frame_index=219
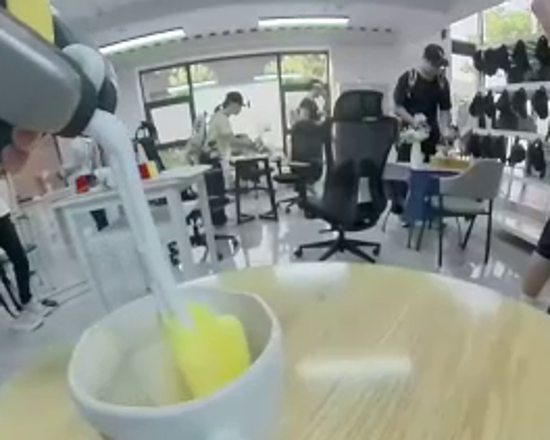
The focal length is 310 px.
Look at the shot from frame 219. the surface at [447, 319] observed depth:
11.0 inches
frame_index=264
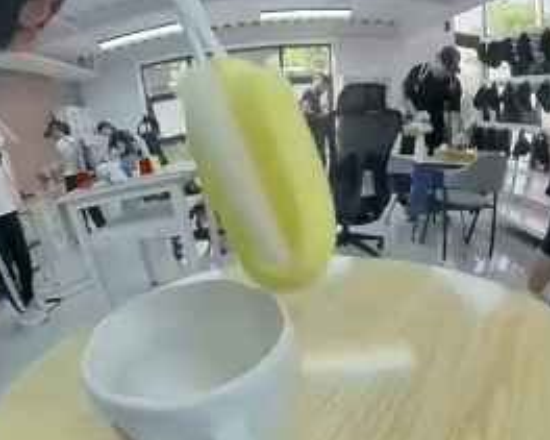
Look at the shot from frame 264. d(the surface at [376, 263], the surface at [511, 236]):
117.3 inches
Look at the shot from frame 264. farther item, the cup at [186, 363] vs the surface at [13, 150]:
the surface at [13, 150]
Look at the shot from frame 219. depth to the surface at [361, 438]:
6.1 inches
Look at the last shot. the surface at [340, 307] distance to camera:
12.1 inches
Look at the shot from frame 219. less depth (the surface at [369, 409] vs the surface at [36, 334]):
the surface at [369, 409]
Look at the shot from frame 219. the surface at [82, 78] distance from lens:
4.0 inches
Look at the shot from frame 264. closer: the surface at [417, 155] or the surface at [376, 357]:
the surface at [376, 357]
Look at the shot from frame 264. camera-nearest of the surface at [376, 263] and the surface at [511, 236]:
the surface at [376, 263]
